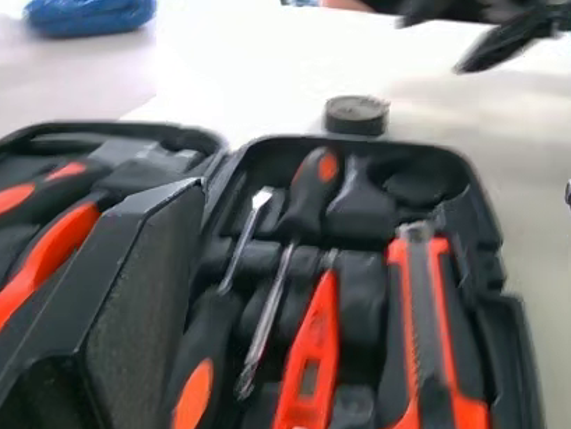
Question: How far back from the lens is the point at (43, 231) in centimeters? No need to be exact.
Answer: 27 cm

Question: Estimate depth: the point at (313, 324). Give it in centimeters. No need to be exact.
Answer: 22 cm

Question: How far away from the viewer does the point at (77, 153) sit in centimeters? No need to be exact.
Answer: 36 cm

